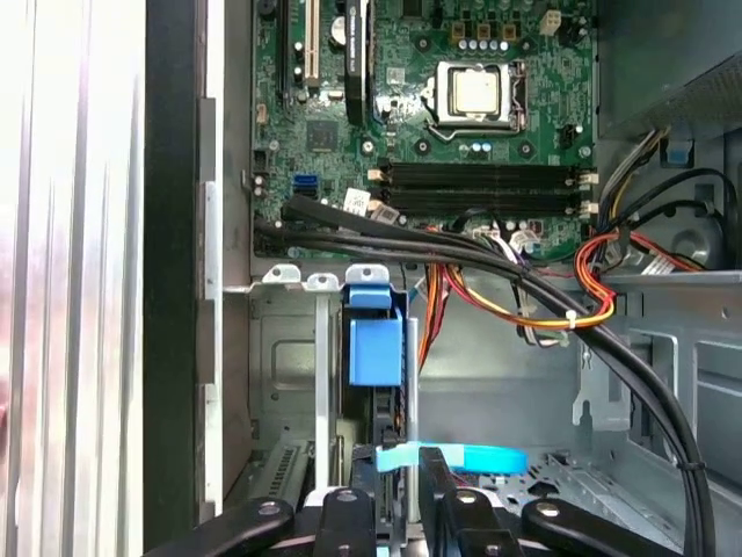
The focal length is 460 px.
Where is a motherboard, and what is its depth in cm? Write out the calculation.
Position in the image: (406, 113)
Edges: (253, 129), (591, 129)
Span in the image = 591 - 253 = 338 px
Physical span ~ 24.4 cm
Depth = focal length * physical span / span in the image = 460 * 24.4 / 338 = 33.2 cm
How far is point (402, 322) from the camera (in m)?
0.20
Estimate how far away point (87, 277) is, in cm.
33.3
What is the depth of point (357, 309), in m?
0.19
